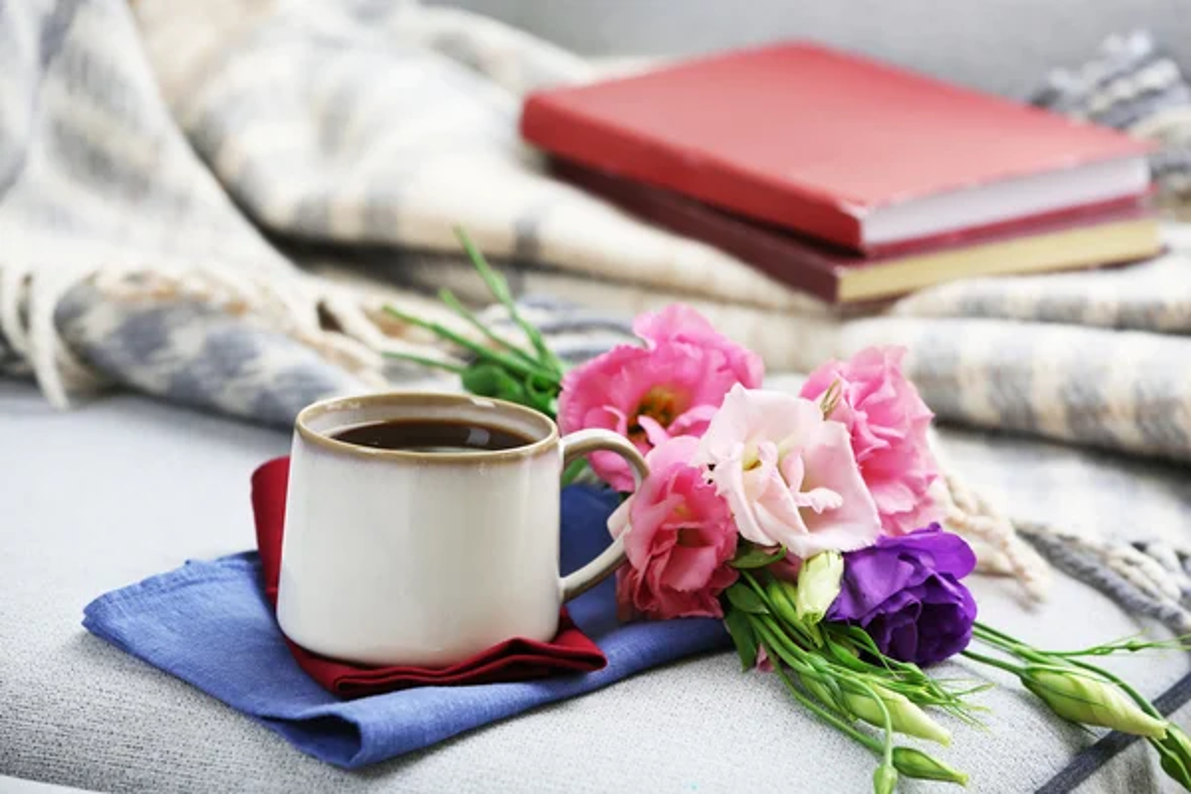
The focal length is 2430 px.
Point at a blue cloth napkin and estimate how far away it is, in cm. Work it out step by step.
Location: (382, 725)
Opposite edges: (90, 630), (727, 642)
Apparent size = √((727 - 90)² + (642 - 630)²) = 637 px
Actual size ≈ 19.6 cm
Depth = focal length × actual size / apparent size = 2430 × 19.6 / 637 = 74.8 cm
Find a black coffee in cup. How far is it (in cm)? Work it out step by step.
Location: (431, 437)
Opposite edges: (334, 435), (530, 439)
Apparent size = √((530 - 334)² + (439 - 435)²) = 196 px
Actual size ≈ 6.2 cm
Depth = focal length × actual size / apparent size = 2430 × 6.2 / 196 = 76.9 cm
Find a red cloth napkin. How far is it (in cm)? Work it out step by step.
Location: (403, 677)
Opposite edges: (257, 546), (594, 669)
Apparent size = √((594 - 257)² + (669 - 546)²) = 359 px
Actual size ≈ 10.9 cm
Depth = focal length × actual size / apparent size = 2430 × 10.9 / 359 = 73.8 cm
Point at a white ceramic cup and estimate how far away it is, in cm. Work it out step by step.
Location: (429, 532)
Opposite edges: (282, 564), (644, 473)
Apparent size = √((644 - 282)² + (564 - 473)²) = 373 px
Actual size ≈ 11.1 cm
Depth = focal length × actual size / apparent size = 2430 × 11.1 / 373 = 72.3 cm
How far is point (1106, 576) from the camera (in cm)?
89.0
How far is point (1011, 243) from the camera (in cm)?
113.1
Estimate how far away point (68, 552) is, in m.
0.837
